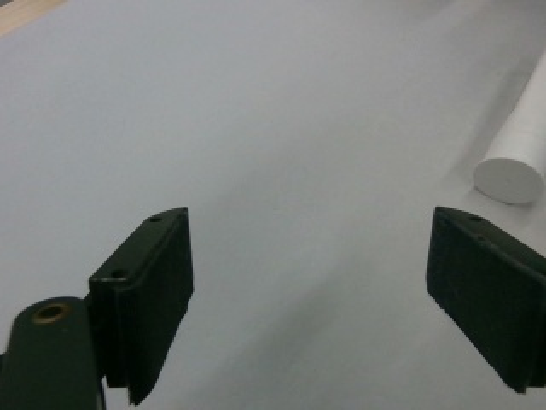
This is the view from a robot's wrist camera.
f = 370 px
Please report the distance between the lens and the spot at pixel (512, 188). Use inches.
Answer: about 6.2 inches
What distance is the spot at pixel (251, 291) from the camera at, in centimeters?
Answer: about 16.1 centimeters
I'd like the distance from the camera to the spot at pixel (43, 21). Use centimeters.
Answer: about 29.8 centimeters
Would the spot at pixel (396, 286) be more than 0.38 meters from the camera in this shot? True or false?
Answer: false
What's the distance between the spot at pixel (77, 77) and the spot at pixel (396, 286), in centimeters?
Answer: about 24.4 centimeters
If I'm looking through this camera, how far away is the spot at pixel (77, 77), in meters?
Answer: about 0.255 meters
